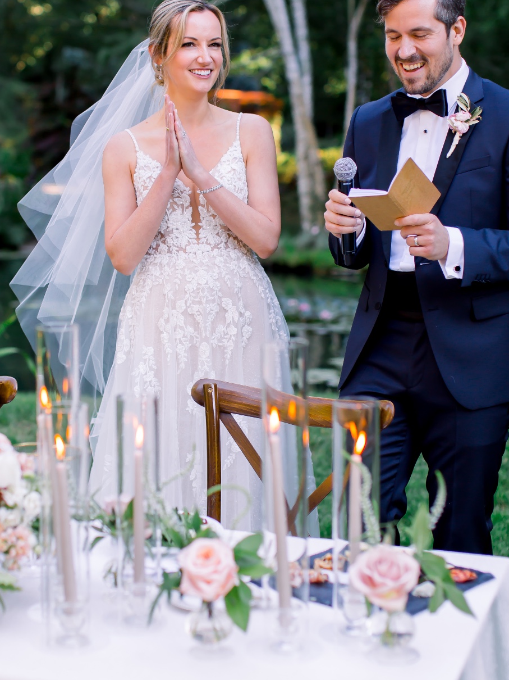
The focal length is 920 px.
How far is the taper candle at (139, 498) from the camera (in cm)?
143.2
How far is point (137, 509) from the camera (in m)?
1.48
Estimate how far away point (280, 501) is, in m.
1.39
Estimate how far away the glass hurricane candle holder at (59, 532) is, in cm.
144.7
